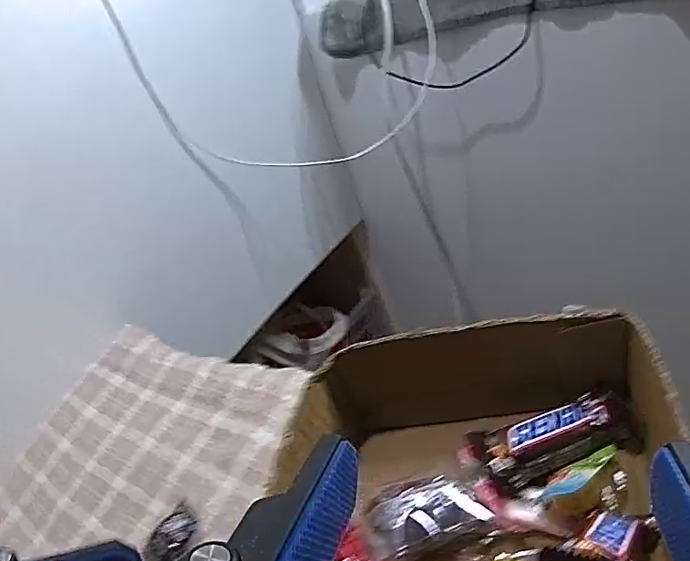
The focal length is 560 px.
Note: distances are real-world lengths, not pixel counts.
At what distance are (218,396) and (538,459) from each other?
0.809 ft

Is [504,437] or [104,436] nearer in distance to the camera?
[504,437]

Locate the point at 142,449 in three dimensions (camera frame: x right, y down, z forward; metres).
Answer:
(-0.158, 0.120, 0.391)

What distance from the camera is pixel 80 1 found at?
46.4 cm

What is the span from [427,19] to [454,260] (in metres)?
0.345

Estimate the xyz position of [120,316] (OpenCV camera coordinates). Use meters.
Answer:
(-0.237, 0.034, 0.554)

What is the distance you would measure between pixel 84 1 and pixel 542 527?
0.577 m

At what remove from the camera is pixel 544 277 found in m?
0.707

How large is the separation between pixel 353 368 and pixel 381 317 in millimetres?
654

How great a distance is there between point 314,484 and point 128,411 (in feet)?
1.269

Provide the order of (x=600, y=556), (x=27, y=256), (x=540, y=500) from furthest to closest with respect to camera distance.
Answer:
(x=27, y=256) > (x=540, y=500) > (x=600, y=556)

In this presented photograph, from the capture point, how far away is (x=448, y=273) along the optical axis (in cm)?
80.8

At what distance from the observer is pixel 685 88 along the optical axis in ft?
1.507

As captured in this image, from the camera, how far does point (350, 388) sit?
300mm

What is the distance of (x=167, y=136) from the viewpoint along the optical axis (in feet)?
1.888

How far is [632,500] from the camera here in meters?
0.219

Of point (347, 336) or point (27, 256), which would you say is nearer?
point (27, 256)

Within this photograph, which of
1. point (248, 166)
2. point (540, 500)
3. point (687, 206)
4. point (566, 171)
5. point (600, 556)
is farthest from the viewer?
point (248, 166)

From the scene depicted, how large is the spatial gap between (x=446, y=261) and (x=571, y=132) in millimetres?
286

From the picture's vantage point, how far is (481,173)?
0.675m

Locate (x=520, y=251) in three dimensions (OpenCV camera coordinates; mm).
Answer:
(227, -39, 708)

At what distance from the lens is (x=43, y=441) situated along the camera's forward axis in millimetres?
442

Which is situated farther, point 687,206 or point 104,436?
point 687,206
